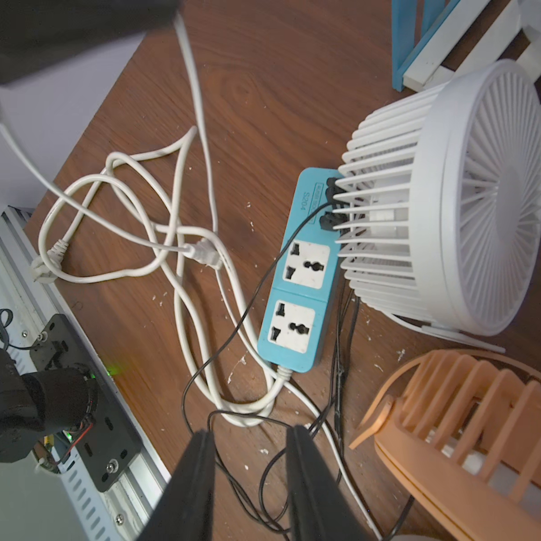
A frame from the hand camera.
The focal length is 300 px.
**Question:** Say how far the tool tip is from the white fan at pixel (450, 187). (Unit: inches) Round it.
**Answer:** 5 inches.

**Question:** Along the approach direction, how far is the power strip at pixel (300, 272) past the fingertips? (Unit: inches) Round it.
**Answer:** 6 inches.

**Question:** What's nearer the fingertips, the orange fan at pixel (496, 445) or the white plug at pixel (204, 251)?
**Answer:** The orange fan.

